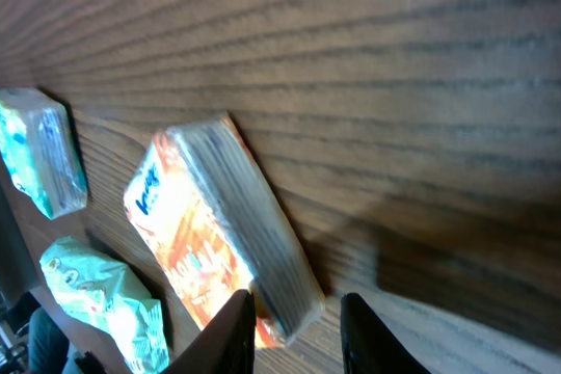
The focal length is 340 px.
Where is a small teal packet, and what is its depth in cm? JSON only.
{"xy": [28, 117], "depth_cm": 18.8}
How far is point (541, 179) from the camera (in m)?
0.066
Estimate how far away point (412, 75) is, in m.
0.074
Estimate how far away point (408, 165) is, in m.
0.082
